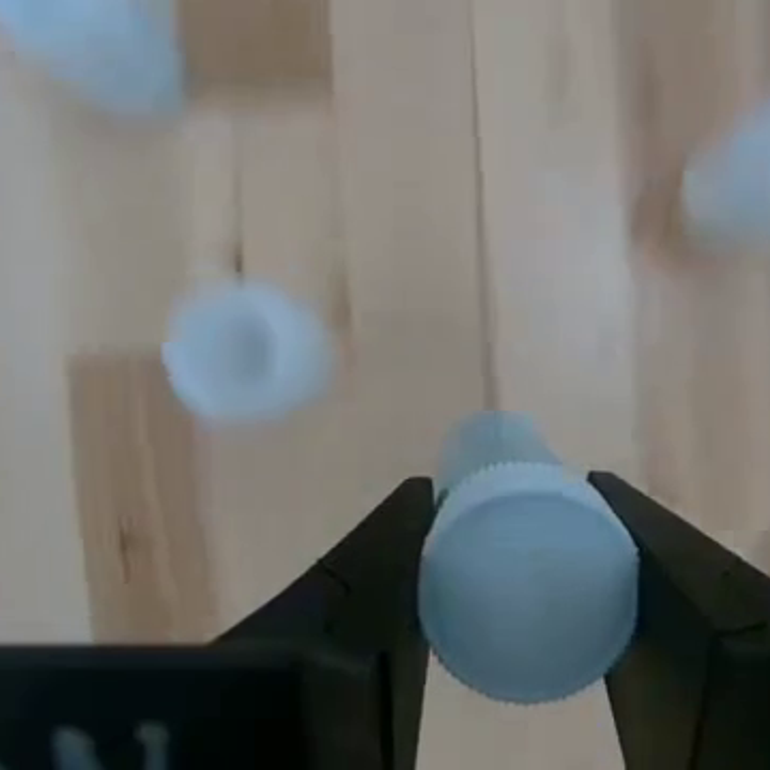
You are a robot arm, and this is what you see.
[request] I'd like to know the width of the white cap near (527, 597). In inches, please.
[reply] Approx. 1.0 inches
